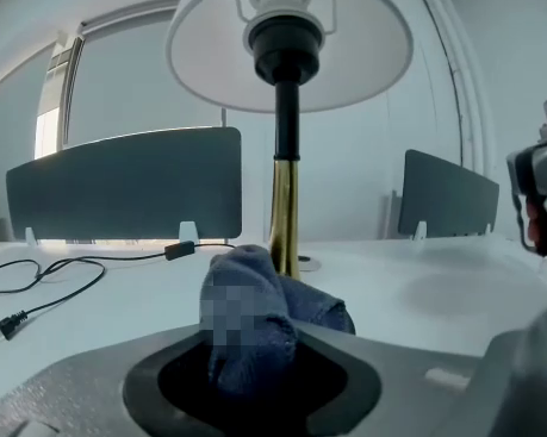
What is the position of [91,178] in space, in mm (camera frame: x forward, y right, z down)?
(295, -418, -105)

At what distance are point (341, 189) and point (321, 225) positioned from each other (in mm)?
126

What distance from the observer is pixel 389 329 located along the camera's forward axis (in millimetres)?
156

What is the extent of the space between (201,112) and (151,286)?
2.040ft

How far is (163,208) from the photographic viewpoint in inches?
13.67

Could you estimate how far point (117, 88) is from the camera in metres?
0.479

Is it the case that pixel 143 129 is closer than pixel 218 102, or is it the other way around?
pixel 218 102

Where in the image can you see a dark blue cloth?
(258, 313)

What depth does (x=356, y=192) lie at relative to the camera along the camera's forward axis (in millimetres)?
552

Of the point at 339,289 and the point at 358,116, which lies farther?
the point at 358,116

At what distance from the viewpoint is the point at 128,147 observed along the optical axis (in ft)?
1.006

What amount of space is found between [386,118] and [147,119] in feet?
2.810

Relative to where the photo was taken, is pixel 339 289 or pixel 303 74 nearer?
pixel 303 74

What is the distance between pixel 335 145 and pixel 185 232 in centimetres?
47.5

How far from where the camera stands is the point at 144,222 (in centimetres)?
34.2

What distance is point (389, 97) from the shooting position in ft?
1.748

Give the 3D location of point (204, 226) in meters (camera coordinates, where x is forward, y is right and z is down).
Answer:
(0.372, -0.150, 0.017)

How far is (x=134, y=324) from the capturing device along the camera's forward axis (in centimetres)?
13.2
